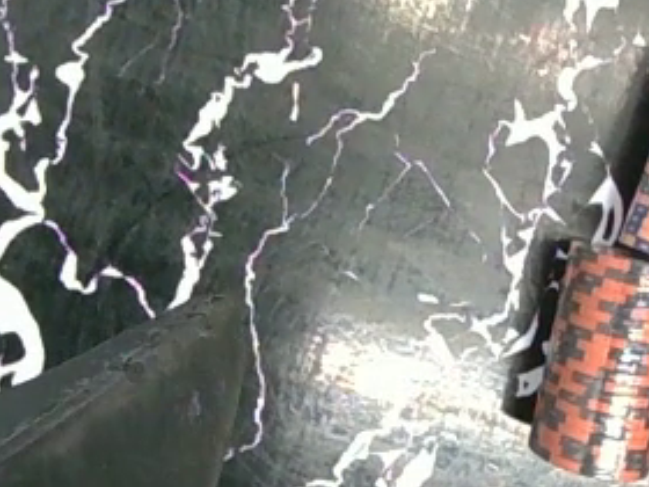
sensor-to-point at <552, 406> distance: 30.0 centimeters
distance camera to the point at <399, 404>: 32.7 centimeters
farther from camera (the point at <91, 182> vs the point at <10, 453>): The point at <91, 182>
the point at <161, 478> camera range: 12.9 centimeters
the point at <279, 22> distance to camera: 31.0 centimeters
